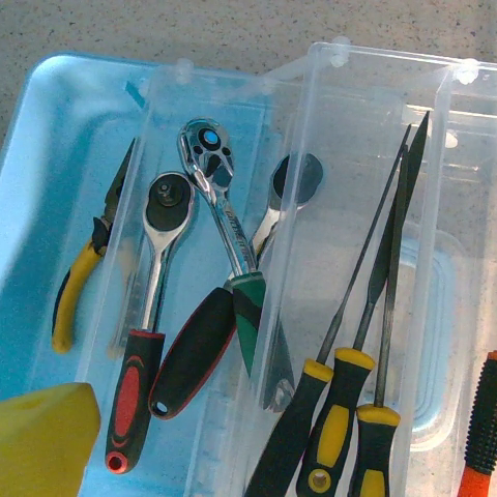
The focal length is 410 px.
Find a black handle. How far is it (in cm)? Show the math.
Location: (129, 413)
Edge pixels: (119, 474), (145, 332)
Size in pixels = sqrt((145 - 119)**2 + (474 - 332)**2) = 144 px
True size ~ 6.6 cm
Depth = focal length * true size / size in pixels = 410 * 6.6 / 144 = 18.8 cm
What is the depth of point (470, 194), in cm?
29.3
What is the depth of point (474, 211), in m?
0.29
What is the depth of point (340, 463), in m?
0.15
